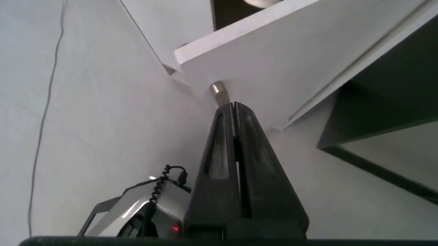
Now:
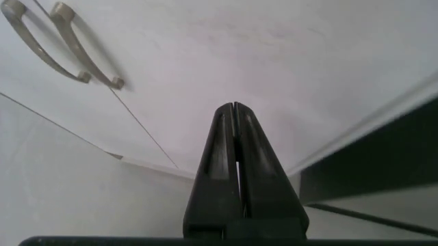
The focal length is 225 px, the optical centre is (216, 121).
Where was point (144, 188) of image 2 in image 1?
[186, 103]
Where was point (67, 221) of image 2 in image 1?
[122, 115]
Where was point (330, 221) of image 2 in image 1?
[340, 169]
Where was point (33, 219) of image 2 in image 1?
[97, 107]
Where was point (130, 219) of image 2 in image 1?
[171, 125]
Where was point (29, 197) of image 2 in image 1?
[95, 90]
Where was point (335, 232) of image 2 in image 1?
[340, 178]
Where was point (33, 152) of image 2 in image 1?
[100, 54]
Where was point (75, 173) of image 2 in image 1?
[132, 79]
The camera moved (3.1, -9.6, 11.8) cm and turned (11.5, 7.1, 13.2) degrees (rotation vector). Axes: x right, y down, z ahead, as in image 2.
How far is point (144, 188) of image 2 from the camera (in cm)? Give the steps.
Match in image 1: (186, 103)
Lens distortion: small
With the camera's turn undone = (186, 103) rotated by (-11.5, -7.1, -13.2) degrees = (159, 159)
Shift in y = 159 - 188 = -29 px
Pixels from centre = 159 - 121 = 38 px
Depth = (focal length * move down - pixels from centre * move ahead) / shift = (225 * (-9.6) - 38 * 11.8) / (-29) = (-2160 - 448.4) / (-29) = -2608.4 / (-29) = 89.9 cm
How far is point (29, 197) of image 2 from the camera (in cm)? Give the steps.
Match in image 1: (95, 90)
Lens distortion: small
With the camera's turn undone = (95, 90) rotated by (-11.5, -7.1, -13.2) degrees = (57, 169)
Shift in x = 57 - 29 = 28 px
Pixels from centre = 57 - 216 = -159 px
Depth = (focal length * move right - pixels from centre * move ahead) / shift = (225 * 3.1 - (-159) * 11.8) / 28 = (697.5 - (-1876.2)) / 28 = 2573.7 / 28 = 91.9 cm
